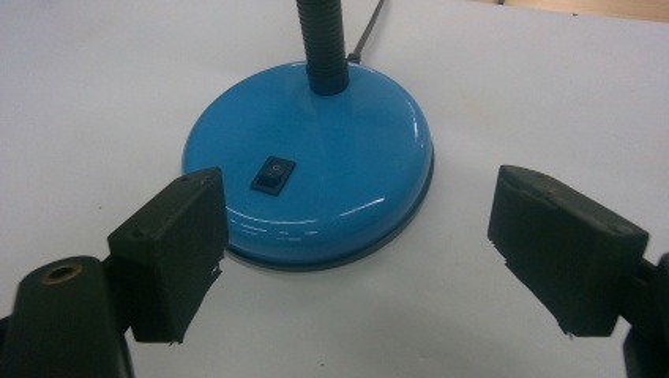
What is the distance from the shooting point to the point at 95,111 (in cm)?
25.1

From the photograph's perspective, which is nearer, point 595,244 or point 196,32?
point 595,244

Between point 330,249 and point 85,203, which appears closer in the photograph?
point 330,249

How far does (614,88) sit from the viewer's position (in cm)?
22.1

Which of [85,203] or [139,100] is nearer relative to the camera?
[85,203]

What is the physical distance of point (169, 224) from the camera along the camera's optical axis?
70 mm

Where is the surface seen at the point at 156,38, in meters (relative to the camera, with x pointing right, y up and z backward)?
(-0.158, 0.135, -0.305)

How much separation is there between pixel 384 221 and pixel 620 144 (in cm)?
15.0

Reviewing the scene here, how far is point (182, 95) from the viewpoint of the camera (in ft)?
0.830

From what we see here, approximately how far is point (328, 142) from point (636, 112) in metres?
0.190

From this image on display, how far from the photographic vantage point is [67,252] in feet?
0.594

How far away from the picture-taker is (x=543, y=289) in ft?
0.261

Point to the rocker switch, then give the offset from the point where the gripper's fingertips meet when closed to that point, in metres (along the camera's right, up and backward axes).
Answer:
[273,174], offset (-0.038, 0.014, -0.056)

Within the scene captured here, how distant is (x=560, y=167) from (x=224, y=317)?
191mm

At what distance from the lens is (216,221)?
0.297 ft

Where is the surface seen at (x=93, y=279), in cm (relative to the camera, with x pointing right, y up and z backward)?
(-4.3, -1.6, -6.2)

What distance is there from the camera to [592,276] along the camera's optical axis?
6.8 centimetres

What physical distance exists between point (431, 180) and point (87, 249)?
189 mm
